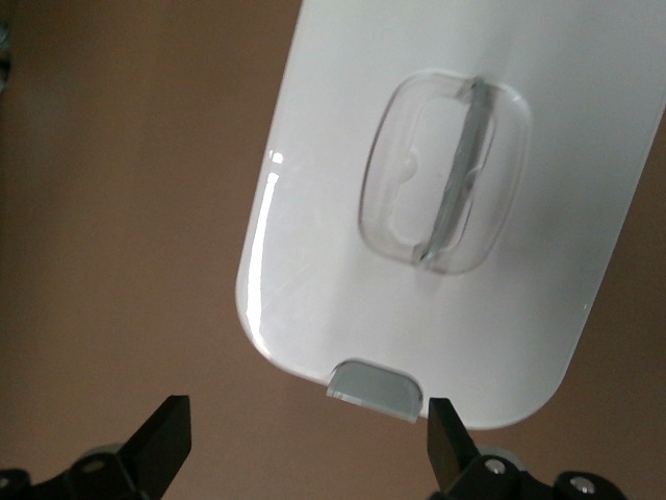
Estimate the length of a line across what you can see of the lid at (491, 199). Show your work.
Real size ≈ 23.5 cm
Endpoints: (266, 145), (619, 230)
Size in the image = sqrt((619 - 266)^2 + (230 - 145)^2) = 363 px
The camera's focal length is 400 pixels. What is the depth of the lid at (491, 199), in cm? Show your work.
Depth = focal length * real size / size in the image = 400 * 23.5 / 363 = 25.9 cm
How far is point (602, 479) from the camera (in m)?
0.096
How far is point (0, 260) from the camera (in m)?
0.489
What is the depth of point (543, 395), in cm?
26.8
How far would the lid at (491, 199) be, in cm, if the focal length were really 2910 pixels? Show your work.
Depth = focal length * real size / size in the image = 2910 * 23.5 / 363 = 188.4 cm
